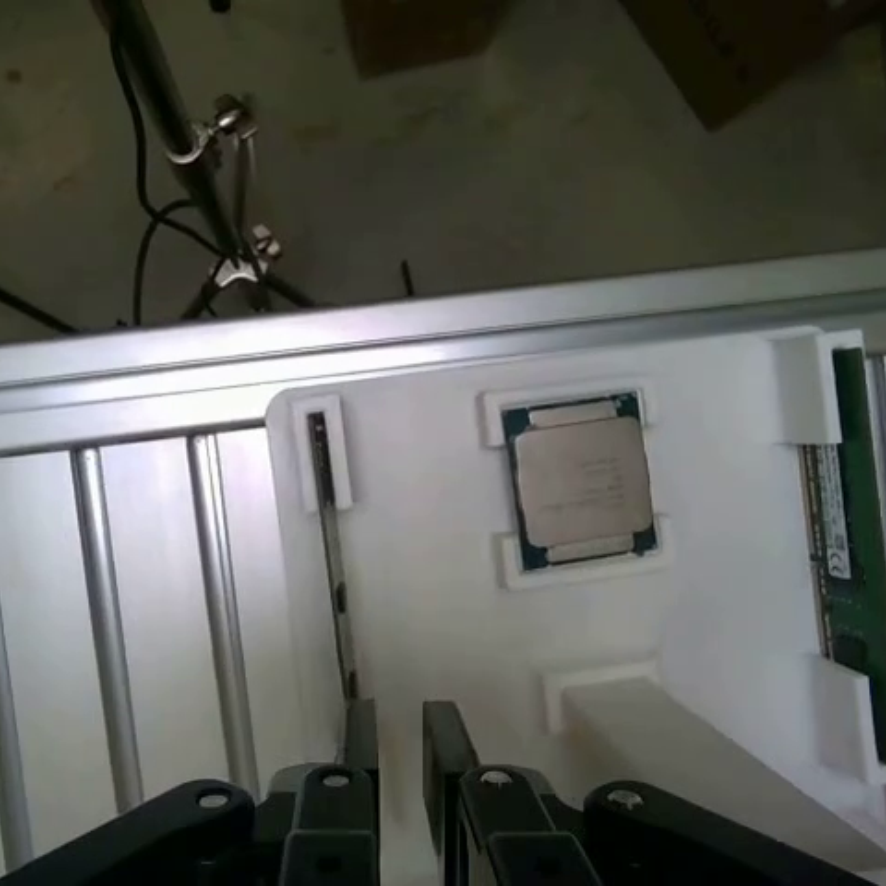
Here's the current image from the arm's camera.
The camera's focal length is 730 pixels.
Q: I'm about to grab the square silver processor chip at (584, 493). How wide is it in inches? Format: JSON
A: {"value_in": 1.7}
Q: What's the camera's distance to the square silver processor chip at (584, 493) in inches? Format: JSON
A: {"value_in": 9.1}
